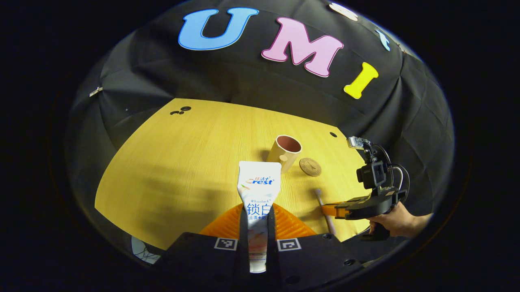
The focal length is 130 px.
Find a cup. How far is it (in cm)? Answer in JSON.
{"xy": [284, 152], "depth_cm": 32.3}
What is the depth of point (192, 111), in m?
0.522
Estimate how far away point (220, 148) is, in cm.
40.2
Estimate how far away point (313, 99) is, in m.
0.634
